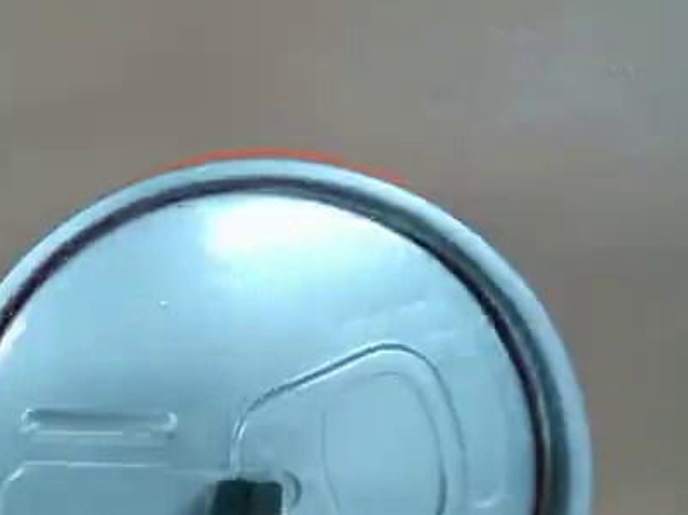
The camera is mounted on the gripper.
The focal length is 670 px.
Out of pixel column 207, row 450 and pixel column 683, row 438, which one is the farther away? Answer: Pixel column 683, row 438
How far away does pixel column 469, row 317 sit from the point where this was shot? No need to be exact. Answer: 17 cm
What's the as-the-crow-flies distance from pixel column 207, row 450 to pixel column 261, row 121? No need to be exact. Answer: 24 cm
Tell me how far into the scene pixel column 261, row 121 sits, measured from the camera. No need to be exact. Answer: 37 cm
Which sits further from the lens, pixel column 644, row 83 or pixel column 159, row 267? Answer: Pixel column 644, row 83
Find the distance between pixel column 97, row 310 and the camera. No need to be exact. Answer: 16 cm
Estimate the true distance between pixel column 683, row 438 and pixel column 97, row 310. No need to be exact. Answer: 36 cm
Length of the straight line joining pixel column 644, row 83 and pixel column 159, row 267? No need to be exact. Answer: 33 cm
